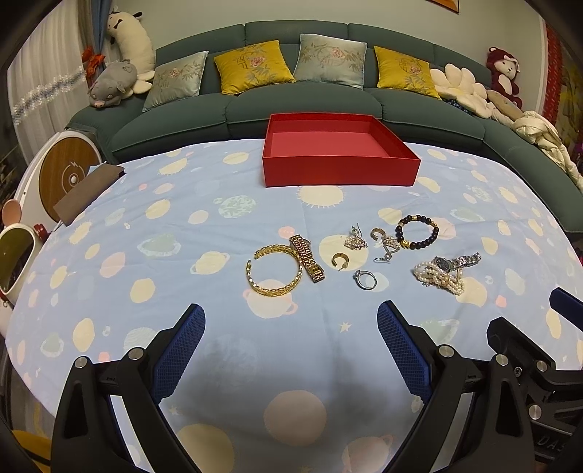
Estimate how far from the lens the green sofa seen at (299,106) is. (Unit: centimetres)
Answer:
around 83.3 cm
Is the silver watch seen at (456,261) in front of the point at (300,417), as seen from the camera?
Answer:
no
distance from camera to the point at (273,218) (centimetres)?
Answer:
around 27.9 cm
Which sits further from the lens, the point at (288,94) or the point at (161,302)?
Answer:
the point at (288,94)
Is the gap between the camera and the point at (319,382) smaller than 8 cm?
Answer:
no
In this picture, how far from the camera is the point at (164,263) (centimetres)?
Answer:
around 23.5 cm
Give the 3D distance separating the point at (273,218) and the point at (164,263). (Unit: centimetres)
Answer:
around 14.5 cm
